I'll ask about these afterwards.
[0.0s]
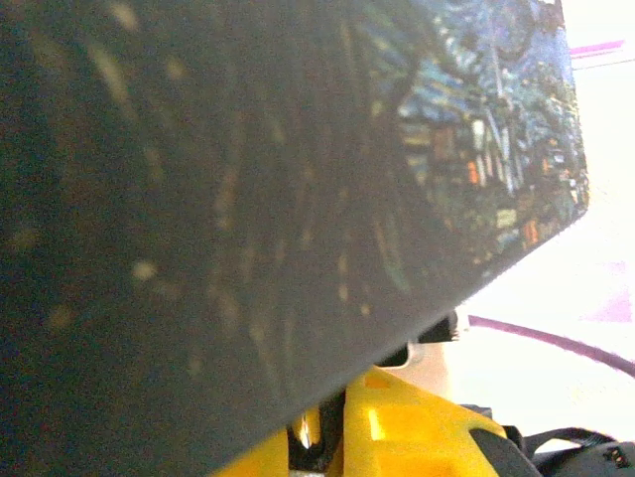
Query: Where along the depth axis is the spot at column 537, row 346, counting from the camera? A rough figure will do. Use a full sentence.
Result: The range from the camera to the spot at column 537, row 346 is 0.58 metres.
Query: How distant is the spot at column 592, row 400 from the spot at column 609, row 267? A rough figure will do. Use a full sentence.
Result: From the spot at column 609, row 267 to the spot at column 592, row 400 it is 0.19 metres.
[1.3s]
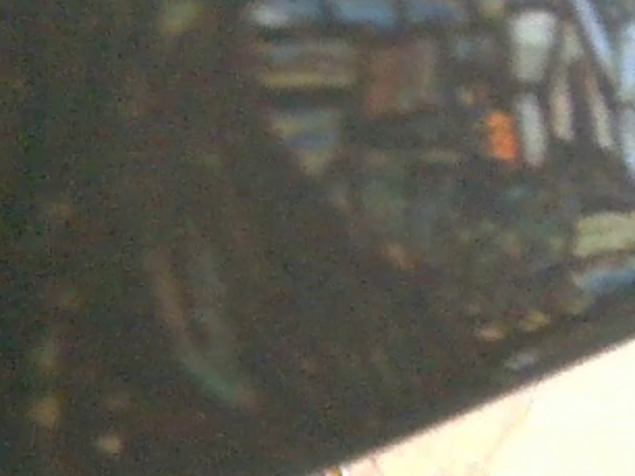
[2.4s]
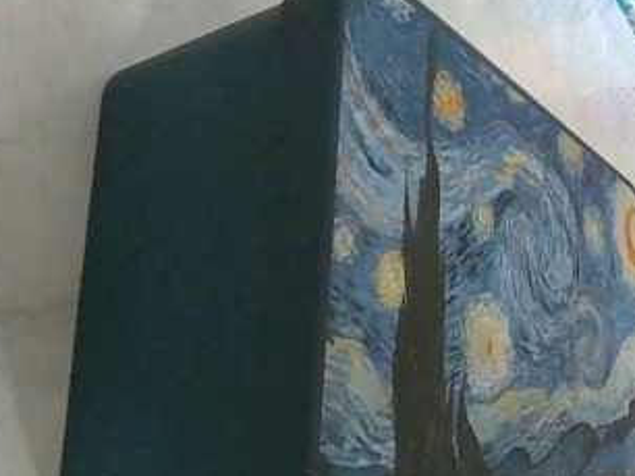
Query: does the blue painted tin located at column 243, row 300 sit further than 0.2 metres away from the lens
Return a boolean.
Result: False
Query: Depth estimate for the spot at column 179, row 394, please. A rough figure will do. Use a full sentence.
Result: The depth of the spot at column 179, row 394 is 0.16 metres.
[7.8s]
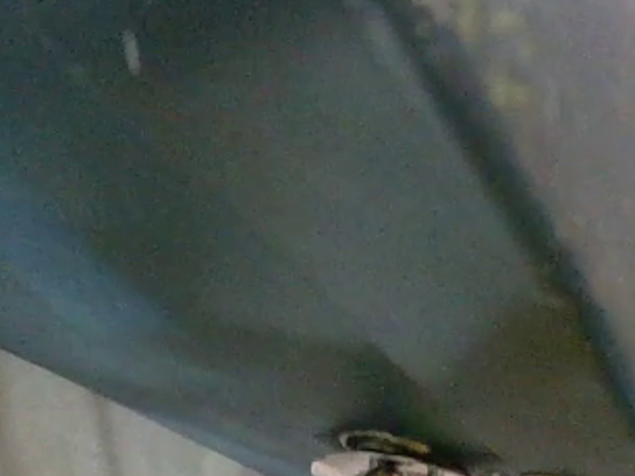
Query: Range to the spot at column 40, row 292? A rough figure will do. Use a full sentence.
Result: From the look of it, the spot at column 40, row 292 is 0.07 metres from the camera.
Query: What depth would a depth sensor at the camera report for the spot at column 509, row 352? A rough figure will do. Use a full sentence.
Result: The distance from the camera to the spot at column 509, row 352 is 0.06 metres.
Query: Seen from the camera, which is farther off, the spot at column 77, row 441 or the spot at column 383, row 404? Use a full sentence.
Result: In terms of distance to the camera, between the spot at column 77, row 441 and the spot at column 383, row 404 the larger belongs to the spot at column 77, row 441.
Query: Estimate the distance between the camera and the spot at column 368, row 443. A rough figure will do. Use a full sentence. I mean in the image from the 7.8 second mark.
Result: In camera coordinates, the spot at column 368, row 443 has a depth of 0.09 metres.
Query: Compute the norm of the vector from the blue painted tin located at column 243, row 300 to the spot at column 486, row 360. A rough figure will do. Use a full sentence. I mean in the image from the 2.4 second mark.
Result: The blue painted tin located at column 243, row 300 and the spot at column 486, row 360 sit about 0.06 metres from each other.
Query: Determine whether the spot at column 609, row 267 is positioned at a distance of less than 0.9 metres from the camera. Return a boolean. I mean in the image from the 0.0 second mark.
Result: True
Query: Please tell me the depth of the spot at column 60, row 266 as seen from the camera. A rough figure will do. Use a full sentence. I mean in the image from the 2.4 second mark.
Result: Measured from the camera, the spot at column 60, row 266 is 0.19 metres away.
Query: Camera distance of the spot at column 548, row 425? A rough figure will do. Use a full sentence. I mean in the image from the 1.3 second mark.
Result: From the look of it, the spot at column 548, row 425 is 0.17 metres from the camera.
